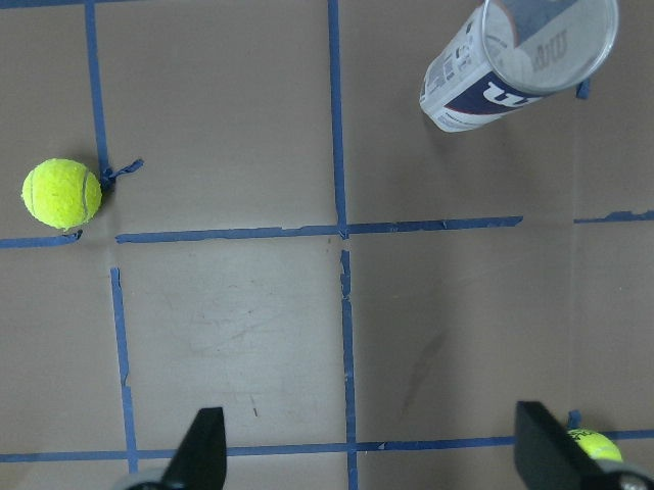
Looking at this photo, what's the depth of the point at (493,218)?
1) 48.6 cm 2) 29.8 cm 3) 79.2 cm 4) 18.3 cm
1
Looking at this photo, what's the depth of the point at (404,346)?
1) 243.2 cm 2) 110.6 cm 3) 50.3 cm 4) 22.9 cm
3
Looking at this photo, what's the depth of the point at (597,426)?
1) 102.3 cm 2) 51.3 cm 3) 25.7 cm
2
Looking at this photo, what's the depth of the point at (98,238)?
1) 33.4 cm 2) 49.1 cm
2
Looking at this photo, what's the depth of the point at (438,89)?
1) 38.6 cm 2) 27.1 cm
1
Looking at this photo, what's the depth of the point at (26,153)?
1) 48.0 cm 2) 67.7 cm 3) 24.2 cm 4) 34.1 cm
1
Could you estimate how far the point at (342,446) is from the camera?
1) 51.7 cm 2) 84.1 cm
1
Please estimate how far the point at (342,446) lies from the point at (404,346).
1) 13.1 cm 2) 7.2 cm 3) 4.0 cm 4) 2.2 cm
1
